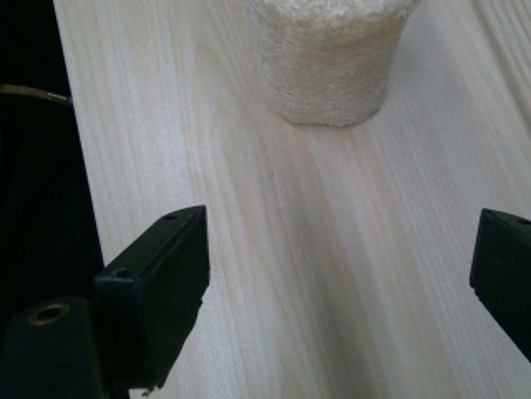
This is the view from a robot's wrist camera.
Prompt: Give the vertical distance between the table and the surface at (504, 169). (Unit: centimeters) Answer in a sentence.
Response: It's 0.0 centimeters up.

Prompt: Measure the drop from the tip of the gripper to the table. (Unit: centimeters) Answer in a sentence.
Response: The tips are 5.0 centimeters up.

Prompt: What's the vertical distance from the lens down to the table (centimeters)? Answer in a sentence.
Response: It's 16.2 centimeters up.

